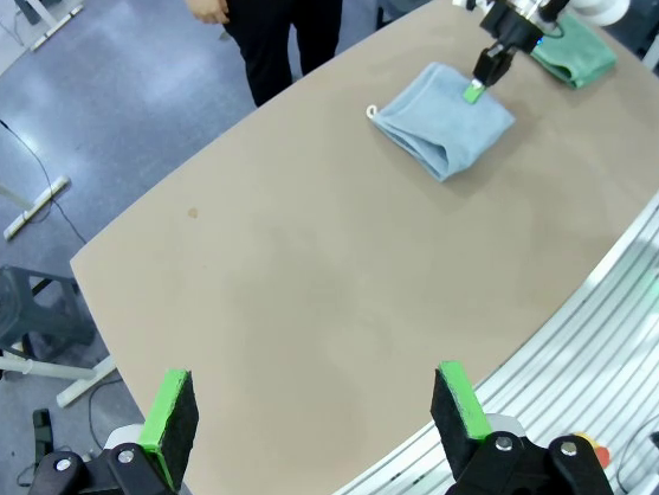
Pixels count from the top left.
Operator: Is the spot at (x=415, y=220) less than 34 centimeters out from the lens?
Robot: no
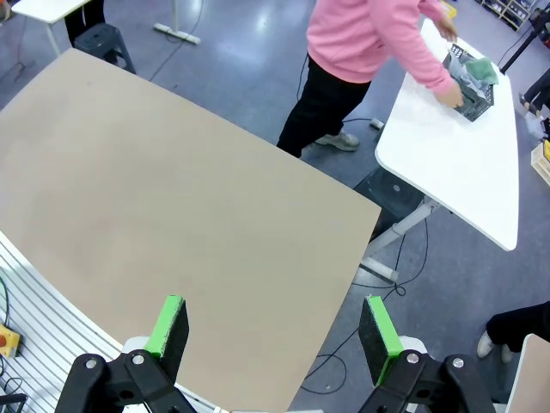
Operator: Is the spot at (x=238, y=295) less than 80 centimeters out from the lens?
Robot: yes
